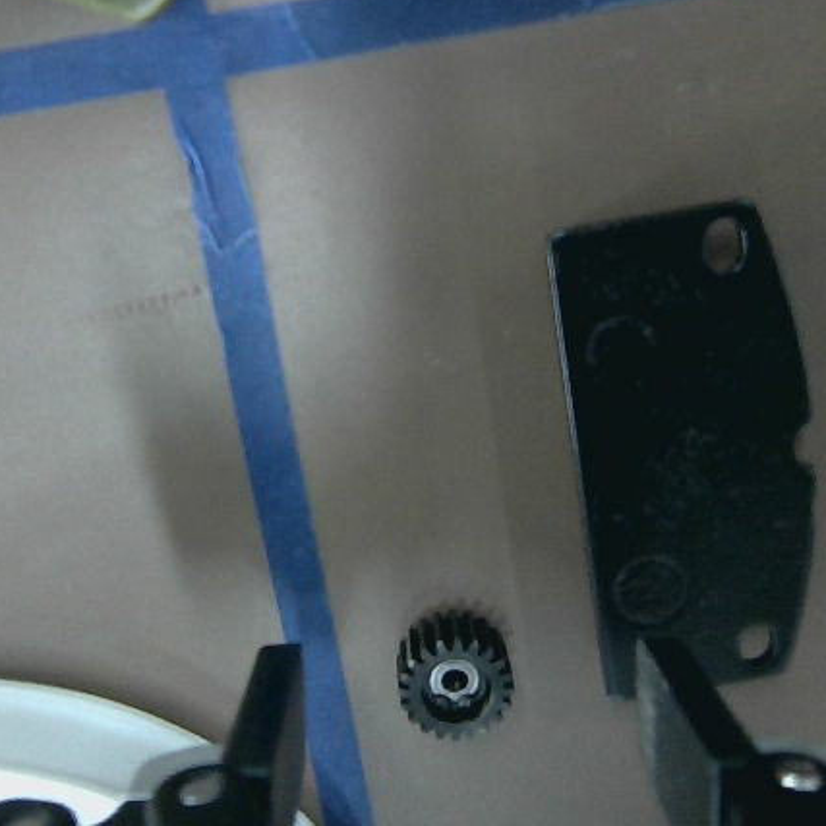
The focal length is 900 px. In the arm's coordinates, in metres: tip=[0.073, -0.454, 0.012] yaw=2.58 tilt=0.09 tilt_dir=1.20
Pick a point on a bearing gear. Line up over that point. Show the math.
Bearing gear: at (455, 678)
Spot straight below the gripper: (464, 665)
Error right in the image ~ -0.001 m
Error up in the image ~ -0.004 m
Image right, in the arm's axes = (cos(yaw), sin(yaw)) = (cos(2.58), sin(2.58)) = (-0.846, 0.533)
Image up, in the arm's axes = (-sin(yaw), cos(yaw)) = (-0.533, -0.846)
Move = error right * image right + error up * image up = -0.001 * (-0.846, 0.533) + (-0.004) * (-0.533, -0.846) = (0.003, 0.003) m
Goal = tip + move = (0.073, -0.454) + (0.003, 0.003) = (0.076, -0.451) m
Distance to move = sqrt(0.003**2 + 0.003**2) = 0.004 m
Already lined up (within 0.02 m)? 0.004 < 0.02, so yes
